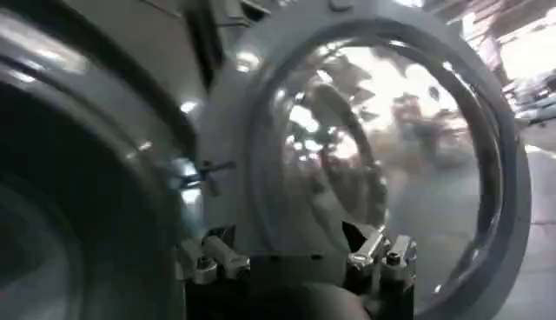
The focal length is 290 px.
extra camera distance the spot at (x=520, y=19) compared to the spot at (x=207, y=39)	5799mm
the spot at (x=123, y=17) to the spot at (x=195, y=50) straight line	115mm
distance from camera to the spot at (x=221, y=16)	553mm
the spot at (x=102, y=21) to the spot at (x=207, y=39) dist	243mm
